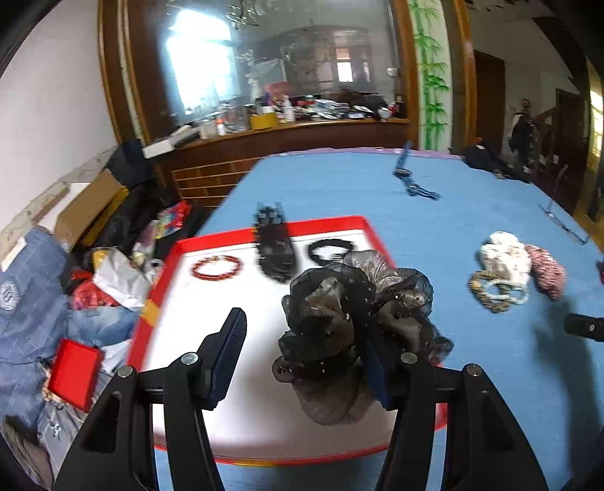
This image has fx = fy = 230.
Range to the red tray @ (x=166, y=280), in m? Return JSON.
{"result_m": 0.256}
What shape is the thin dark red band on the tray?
It is a round ring.
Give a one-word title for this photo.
Scrunchies
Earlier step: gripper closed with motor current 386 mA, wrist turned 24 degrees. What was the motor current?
386 mA
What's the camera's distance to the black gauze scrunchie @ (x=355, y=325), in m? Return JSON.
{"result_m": 0.101}
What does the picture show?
A gripper reaches over a red-rimmed white tray of hair accessories on a blue-covered table in a cluttered room.
